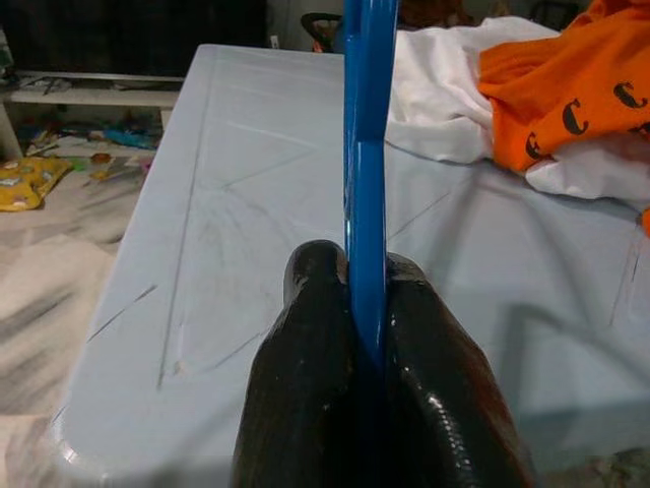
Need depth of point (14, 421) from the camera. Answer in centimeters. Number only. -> 88.9
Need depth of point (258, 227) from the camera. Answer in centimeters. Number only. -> 23.0
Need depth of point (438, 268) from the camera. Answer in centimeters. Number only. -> 21.3
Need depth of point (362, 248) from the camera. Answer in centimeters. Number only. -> 7.7
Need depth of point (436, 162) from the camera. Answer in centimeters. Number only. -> 33.5
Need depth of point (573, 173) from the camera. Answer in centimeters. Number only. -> 27.1
